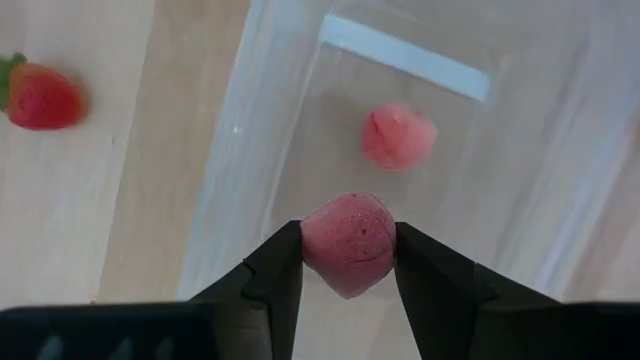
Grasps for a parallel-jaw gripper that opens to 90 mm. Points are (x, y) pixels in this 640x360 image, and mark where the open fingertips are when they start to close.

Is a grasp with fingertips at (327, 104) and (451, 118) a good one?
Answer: Yes

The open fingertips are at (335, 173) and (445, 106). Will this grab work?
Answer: Yes

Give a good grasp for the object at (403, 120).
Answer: [[376, 188], [394, 83]]

